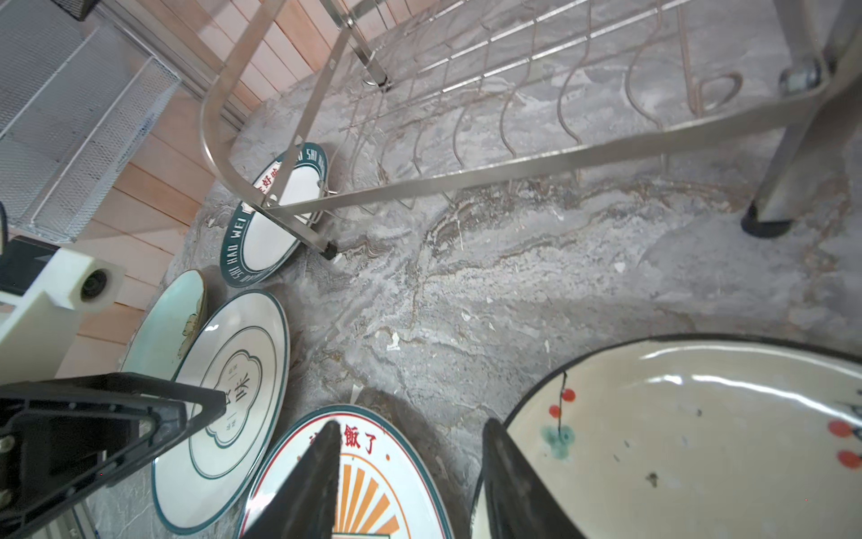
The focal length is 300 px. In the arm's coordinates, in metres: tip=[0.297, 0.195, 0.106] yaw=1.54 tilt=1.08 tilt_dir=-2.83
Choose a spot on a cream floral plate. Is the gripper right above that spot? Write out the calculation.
Cream floral plate: at (675, 436)
Going straight down, the gripper lands at: (512, 444)
Gap right in the image ~ 0.074 m
Gap up in the image ~ 0.002 m
Image right, in the arm's axes = (cos(yaw), sin(yaw)) = (cos(1.54), sin(1.54)) = (0.031, 1.000)
Image up, in the arm's axes = (-sin(yaw), cos(yaw)) = (-1.000, 0.031)
Move = gap right * image right + gap up * image up = 0.074 * (0.031, 1.000) + 0.002 * (-1.000, 0.031) = (0.000, 0.074) m
Goal = tip + move = (0.297, 0.195) + (0.000, 0.074) = (0.297, 0.269) m
Distance to move = sqrt(0.000**2 + 0.074**2) = 0.074 m
Lined up (within 0.02 m)? 0.074 >= 0.02, so no
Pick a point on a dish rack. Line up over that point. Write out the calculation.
Dish rack: at (438, 81)
Going straight down, the gripper lands at: (512, 444)
Gap right in the image ~ -0.032 m
Gap up in the image ~ 0.343 m
Image right, in the arm's axes = (cos(yaw), sin(yaw)) = (cos(1.54), sin(1.54)) = (0.031, 1.000)
Image up, in the arm's axes = (-sin(yaw), cos(yaw)) = (-1.000, 0.031)
Move = gap right * image right + gap up * image up = -0.032 * (0.031, 1.000) + 0.343 * (-1.000, 0.031) = (-0.344, -0.021) m
Goal = tip + move = (0.297, 0.195) + (-0.344, -0.021) = (-0.047, 0.174) m
Distance to move = sqrt((-0.344)**2 + (-0.021)**2) = 0.345 m
Lined up before moving (within 0.02 m)? 0.345 >= 0.02, so no
